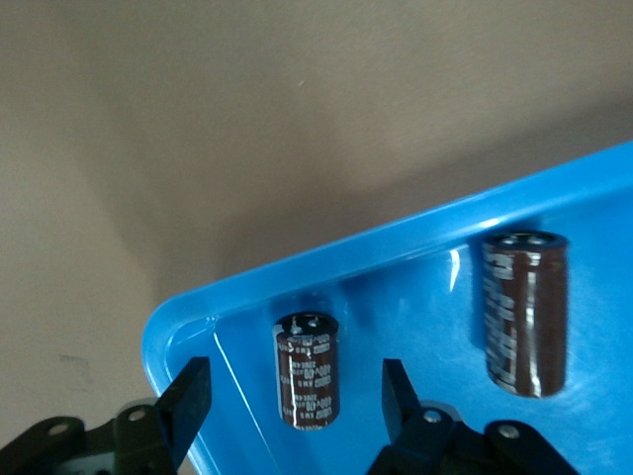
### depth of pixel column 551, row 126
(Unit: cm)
15.1

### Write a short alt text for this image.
A black gripper reaches over a blue tray holding two dark brown printed cylinders.

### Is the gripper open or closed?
Open

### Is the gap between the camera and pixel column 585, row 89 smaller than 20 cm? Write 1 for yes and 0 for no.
1

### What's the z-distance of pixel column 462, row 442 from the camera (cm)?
10.6

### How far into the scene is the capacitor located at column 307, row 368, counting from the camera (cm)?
16.6

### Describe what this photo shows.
Two dark brown cylinders with pale printing, which look like capacitors, are in a shiny blue tray on a plain beige surface. The black fingers of a gripper reach in from the bottom of the view, one on each side of the left cylinder.

